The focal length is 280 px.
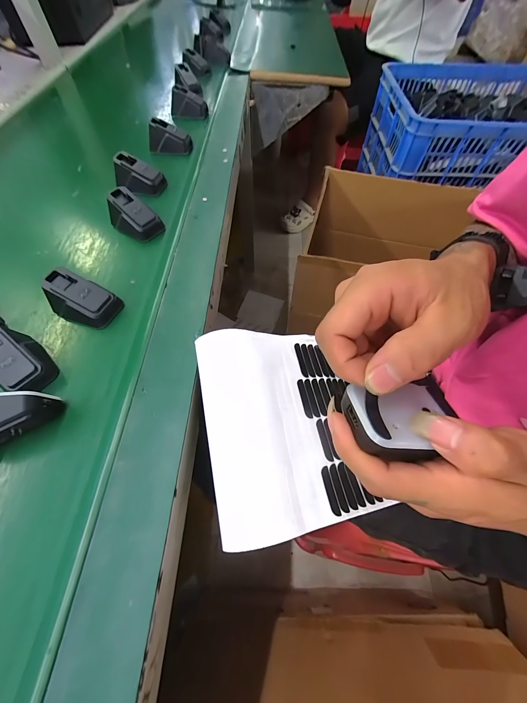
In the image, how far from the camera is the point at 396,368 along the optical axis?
0.143 meters

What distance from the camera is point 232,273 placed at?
47.71 inches

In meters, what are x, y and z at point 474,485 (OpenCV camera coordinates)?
(0.105, 0.067, 0.137)

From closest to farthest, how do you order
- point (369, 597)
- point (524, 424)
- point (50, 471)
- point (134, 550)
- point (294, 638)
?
point (134, 550) < point (50, 471) < point (524, 424) < point (294, 638) < point (369, 597)

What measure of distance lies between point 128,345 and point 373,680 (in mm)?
593

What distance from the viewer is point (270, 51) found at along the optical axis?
78.8 cm

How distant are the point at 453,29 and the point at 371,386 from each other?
154.5 centimetres

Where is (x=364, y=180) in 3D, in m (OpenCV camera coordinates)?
(0.261, -0.444, 0.714)

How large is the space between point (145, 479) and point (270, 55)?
1.128 meters

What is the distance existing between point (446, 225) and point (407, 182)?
176 mm

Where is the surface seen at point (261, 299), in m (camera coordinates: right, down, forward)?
(-0.008, -0.228, 1.197)

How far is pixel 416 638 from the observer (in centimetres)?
47.7

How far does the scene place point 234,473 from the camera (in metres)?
0.210

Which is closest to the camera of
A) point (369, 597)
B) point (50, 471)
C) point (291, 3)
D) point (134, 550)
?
point (134, 550)

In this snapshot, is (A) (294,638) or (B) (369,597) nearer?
(A) (294,638)

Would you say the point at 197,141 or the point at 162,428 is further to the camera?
the point at 197,141

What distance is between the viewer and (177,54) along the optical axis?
1531mm

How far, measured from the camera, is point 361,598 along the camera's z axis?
0.603m

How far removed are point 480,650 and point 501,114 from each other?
1.218m

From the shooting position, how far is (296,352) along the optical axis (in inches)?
11.18

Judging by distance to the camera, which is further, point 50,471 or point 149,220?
point 149,220

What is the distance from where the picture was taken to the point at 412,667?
0.427 metres

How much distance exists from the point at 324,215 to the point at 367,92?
0.613 meters
